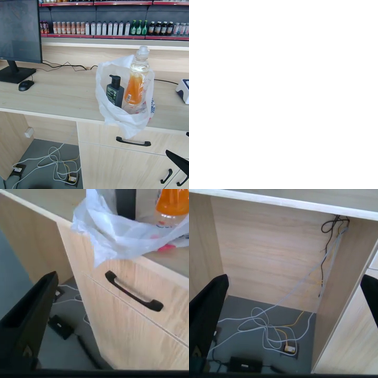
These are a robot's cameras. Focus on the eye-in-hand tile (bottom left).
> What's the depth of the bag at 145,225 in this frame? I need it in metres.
0.199m.
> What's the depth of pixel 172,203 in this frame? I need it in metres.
0.229m.
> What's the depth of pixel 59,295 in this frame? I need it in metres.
1.465m.
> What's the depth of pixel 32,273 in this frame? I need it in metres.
1.320m.
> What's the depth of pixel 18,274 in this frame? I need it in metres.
1.729m.
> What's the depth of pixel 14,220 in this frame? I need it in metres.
1.036m.
